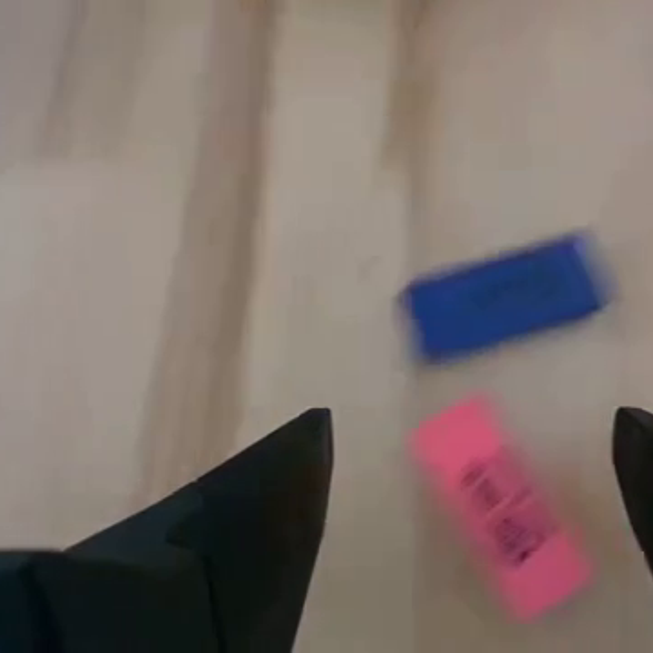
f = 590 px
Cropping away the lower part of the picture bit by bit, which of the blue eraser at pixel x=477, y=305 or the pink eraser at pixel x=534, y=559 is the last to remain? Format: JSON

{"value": "the blue eraser"}

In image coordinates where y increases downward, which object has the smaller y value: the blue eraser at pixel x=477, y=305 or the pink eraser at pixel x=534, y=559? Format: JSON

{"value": "the blue eraser"}

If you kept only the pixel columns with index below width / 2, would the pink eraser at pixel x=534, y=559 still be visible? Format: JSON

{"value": "no"}

